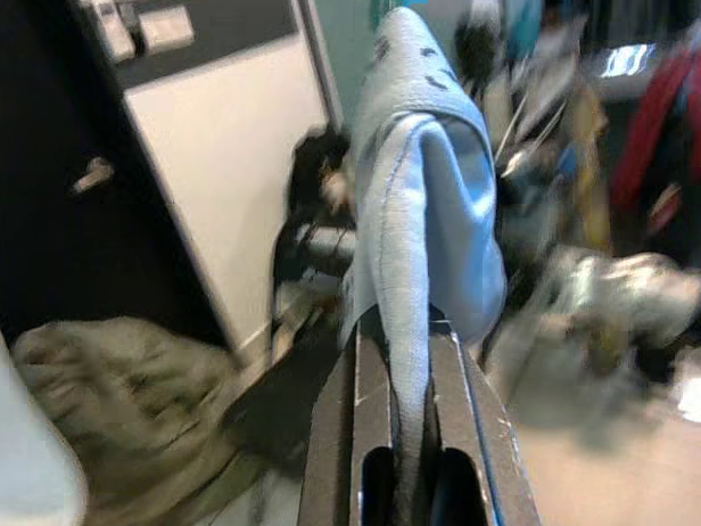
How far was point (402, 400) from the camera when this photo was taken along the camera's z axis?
2.97 inches

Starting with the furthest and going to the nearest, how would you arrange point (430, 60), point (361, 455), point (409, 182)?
1. point (430, 60)
2. point (409, 182)
3. point (361, 455)

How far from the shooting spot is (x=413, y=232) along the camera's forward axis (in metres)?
0.09

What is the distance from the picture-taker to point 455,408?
0.07 metres

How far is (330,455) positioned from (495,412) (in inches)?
1.03

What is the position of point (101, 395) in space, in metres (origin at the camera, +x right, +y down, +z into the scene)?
(-0.537, 0.287, 1.000)

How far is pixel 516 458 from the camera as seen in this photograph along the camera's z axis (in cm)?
6.6

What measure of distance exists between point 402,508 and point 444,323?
0.04m

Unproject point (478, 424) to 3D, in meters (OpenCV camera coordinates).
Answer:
(0.020, 0.025, 0.070)

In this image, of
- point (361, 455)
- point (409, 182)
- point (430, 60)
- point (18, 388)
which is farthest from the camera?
point (18, 388)

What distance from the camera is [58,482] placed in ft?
2.74

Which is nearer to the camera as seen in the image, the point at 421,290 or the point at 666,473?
the point at 421,290

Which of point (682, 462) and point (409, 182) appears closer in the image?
point (409, 182)

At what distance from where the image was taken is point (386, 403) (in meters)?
0.07

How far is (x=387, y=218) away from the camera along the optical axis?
8.9 cm

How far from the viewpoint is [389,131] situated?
0.10 meters

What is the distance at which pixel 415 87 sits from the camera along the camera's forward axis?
113 mm

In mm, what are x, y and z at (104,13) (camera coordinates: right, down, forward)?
(-637, -647, 1184)

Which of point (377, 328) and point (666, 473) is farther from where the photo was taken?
point (666, 473)

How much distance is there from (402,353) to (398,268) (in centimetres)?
1.6
